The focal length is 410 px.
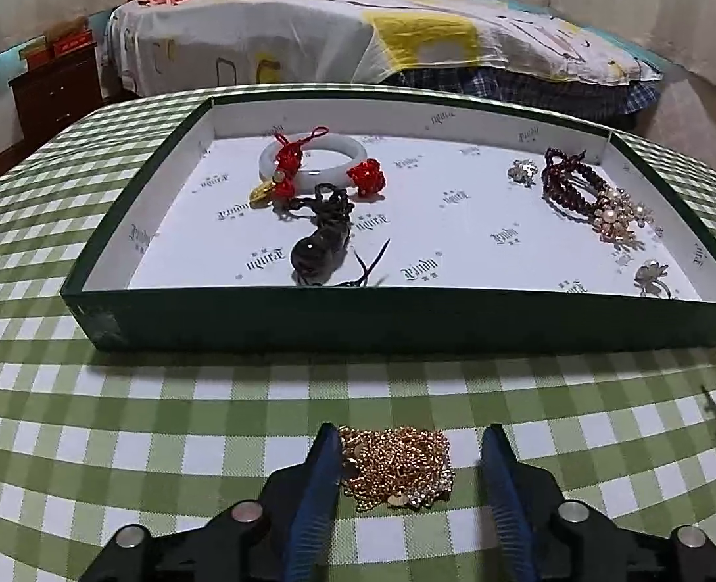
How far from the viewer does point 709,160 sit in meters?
1.117

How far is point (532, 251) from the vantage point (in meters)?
0.202

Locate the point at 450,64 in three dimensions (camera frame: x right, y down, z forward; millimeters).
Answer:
(127, -351, 542)

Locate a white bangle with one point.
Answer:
(315, 160)

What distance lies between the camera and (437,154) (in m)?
0.276

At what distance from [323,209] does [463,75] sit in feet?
1.671

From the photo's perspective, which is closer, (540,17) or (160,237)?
(160,237)

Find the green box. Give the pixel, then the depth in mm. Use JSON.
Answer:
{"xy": [413, 328], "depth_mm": 141}

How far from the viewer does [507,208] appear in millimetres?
231

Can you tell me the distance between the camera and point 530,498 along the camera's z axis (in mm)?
76

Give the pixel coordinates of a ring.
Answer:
(649, 276)

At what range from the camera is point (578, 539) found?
0.193ft

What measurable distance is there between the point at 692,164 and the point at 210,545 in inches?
26.42

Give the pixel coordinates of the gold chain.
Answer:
(396, 467)

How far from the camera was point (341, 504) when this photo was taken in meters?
0.111

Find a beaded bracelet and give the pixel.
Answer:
(571, 180)

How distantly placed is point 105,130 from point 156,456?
16.84 inches

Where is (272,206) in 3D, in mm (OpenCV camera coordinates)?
(-48, -47, 220)

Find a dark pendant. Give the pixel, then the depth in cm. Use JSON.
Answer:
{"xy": [318, 246], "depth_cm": 17.6}

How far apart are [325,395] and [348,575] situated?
6.3cm

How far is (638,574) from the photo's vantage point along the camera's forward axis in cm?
5.0

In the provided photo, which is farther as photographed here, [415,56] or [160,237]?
[415,56]
